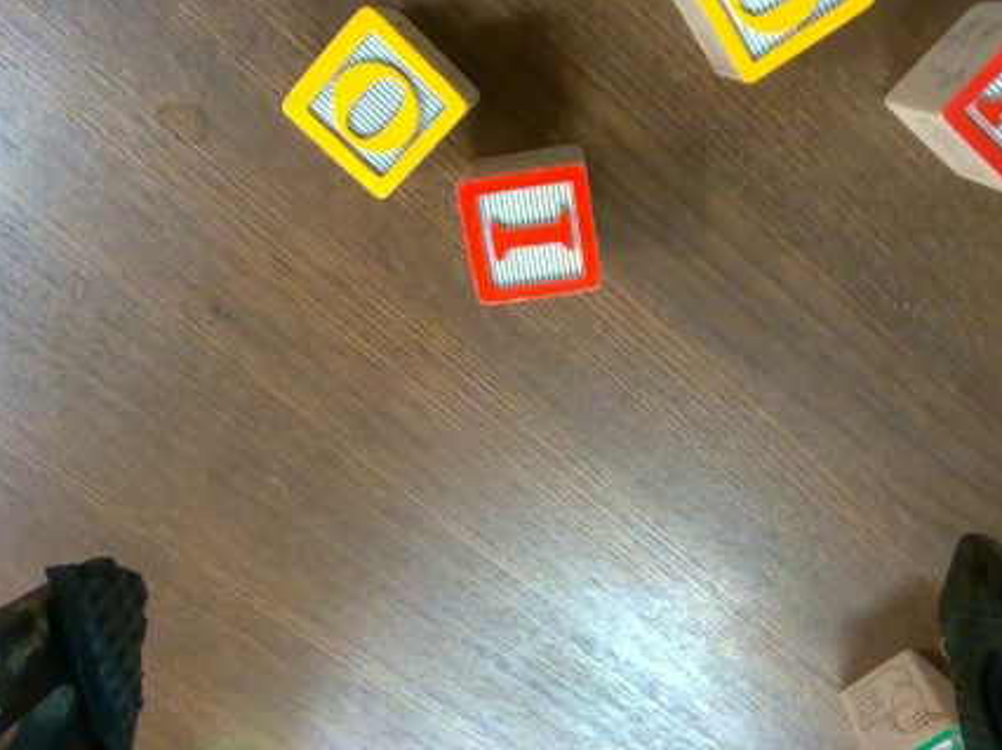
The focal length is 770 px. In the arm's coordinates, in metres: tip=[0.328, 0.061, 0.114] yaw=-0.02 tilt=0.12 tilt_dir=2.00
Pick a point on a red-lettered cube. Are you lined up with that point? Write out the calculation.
Red-lettered cube: at (525, 189)
Where the gripper would land: (540, 298)
Offset right in the image: about -0.003 m
Offset up in the image: about 0.036 m
Image right, in the arm's axes = (cos(yaw), sin(yaw)) = (cos(-0.02), sin(-0.02)) = (1.000, -0.020)
Image up, in the arm's axes = (-sin(yaw), cos(yaw)) = (0.020, 1.000)
Move = offset right * image right + offset up * image up = -0.003 * (1.000, -0.020) + 0.036 * (0.020, 1.000) = (-0.002, 0.036) m
Goal = tip + move = (0.328, 0.061) + (-0.002, 0.036) = (0.326, 0.097) m
Length of the move = sqrt((-0.002)^2 + 0.036^2) = 0.036 m
Lined up (within 0.02 m)? 0.036 >= 0.02, so no
